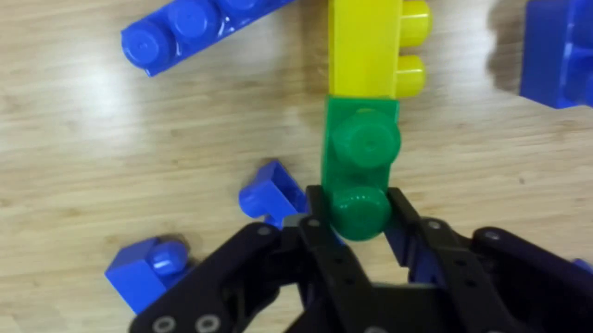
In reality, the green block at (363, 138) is 3.1 centimetres wide.
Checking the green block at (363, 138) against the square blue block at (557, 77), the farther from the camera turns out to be the square blue block.
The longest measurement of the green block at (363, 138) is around 6.4 centimetres.
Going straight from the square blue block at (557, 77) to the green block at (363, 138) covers 14.8 centimetres.
